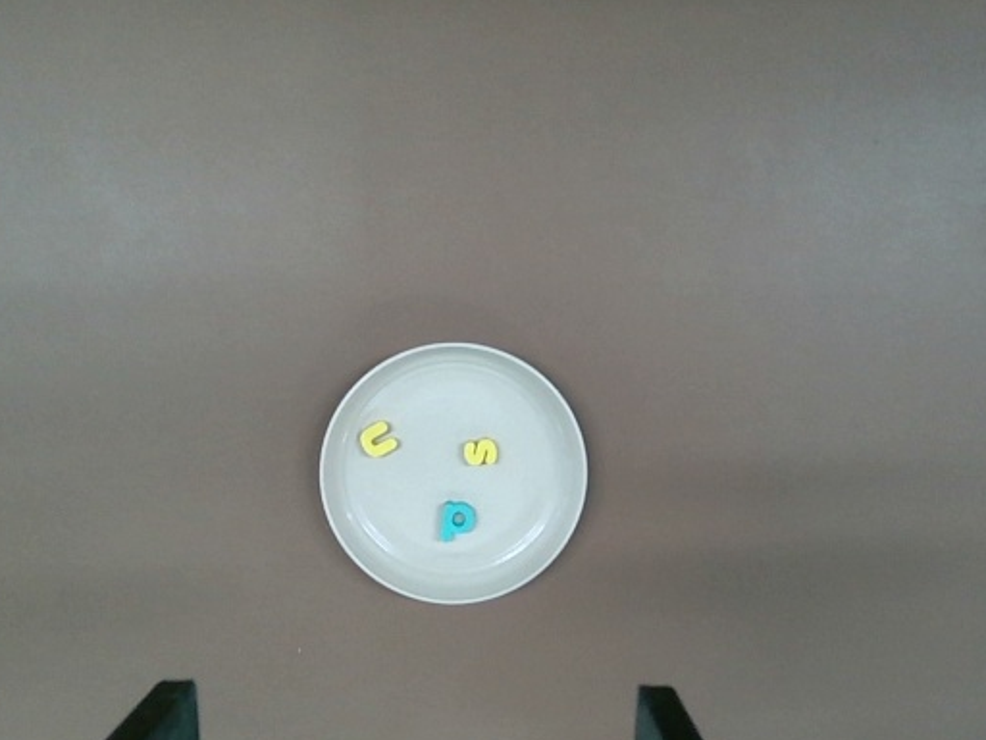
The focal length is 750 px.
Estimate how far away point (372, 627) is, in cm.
59.4
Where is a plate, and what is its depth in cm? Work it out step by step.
Location: (453, 467)
Edge pixels: (320, 473), (586, 473)
Size in pixels = 586 - 320 = 266 px
Real size ≈ 19.8 cm
Distance = focal length * real size / size in pixels = 750 * 19.8 / 266 = 55.8 cm
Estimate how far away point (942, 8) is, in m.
0.53
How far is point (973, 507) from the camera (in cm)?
58.2
